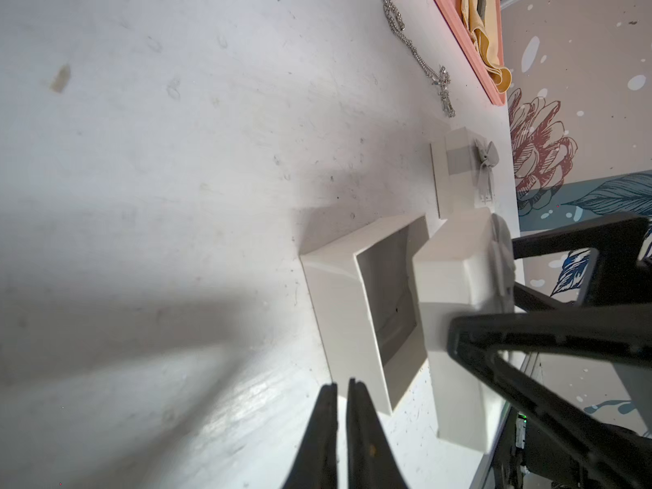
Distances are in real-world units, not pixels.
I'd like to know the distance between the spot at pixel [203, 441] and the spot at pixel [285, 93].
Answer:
13.6 cm
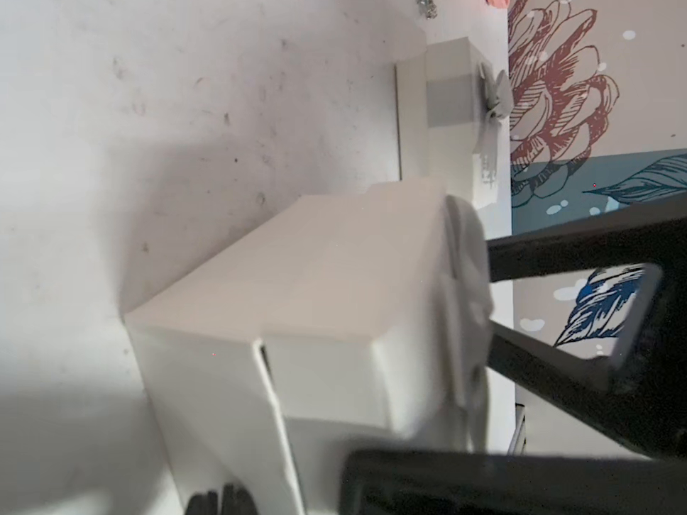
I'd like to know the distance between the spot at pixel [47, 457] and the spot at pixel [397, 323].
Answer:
6.3 cm
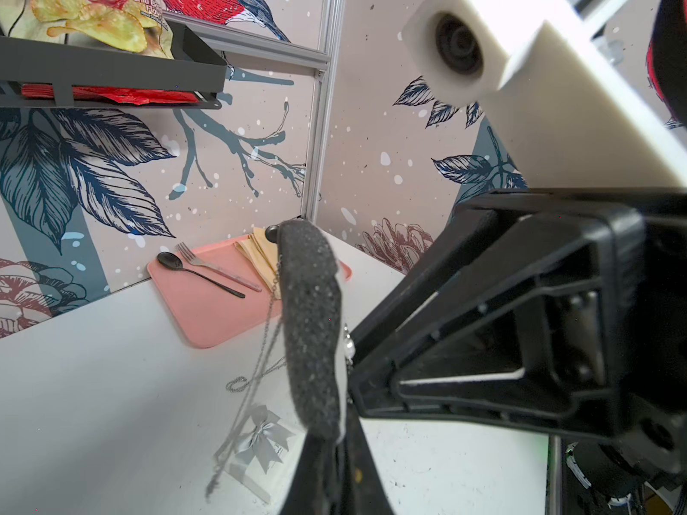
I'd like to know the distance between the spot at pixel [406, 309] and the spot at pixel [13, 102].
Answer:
40.7 cm
